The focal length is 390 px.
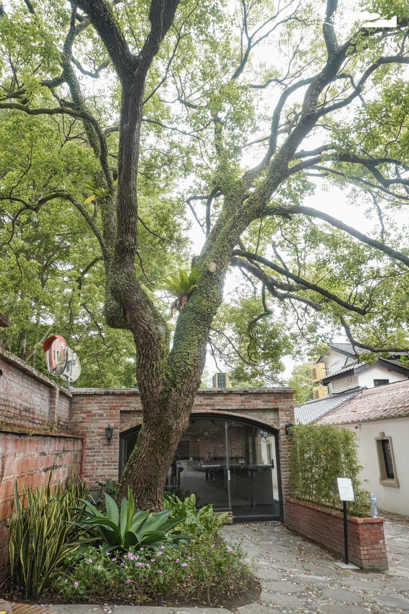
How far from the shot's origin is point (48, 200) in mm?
6602

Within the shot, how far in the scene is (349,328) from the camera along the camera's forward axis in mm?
7648

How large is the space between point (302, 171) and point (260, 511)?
24.0 feet

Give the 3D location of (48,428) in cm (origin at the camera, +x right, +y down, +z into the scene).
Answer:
(-237, 185, 596)

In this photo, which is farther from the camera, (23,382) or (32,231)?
(32,231)

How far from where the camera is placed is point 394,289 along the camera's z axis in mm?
6918

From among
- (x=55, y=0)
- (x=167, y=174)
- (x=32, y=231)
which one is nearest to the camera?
(x=55, y=0)

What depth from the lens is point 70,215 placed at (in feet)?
27.4

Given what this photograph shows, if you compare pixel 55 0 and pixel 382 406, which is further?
pixel 382 406

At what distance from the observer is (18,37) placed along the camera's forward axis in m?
4.59

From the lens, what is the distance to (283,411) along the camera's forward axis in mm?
9250

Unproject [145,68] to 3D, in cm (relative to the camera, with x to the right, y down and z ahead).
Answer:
(-65, -263, 435)

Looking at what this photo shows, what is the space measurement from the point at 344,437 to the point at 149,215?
6.95 metres

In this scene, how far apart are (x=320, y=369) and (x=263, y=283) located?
17.9 meters

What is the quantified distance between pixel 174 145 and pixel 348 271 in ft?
14.2

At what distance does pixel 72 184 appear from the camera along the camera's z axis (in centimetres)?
656

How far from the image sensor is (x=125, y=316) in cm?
516

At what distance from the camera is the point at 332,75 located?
6.36 m

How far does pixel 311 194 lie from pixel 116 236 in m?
3.81

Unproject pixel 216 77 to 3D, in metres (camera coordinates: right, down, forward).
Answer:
(0.19, -3.73, 6.39)

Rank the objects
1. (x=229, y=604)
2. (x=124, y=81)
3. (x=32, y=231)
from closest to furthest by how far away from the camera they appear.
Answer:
(x=229, y=604) → (x=124, y=81) → (x=32, y=231)

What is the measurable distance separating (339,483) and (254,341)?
383 cm

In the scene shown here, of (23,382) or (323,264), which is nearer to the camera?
(23,382)
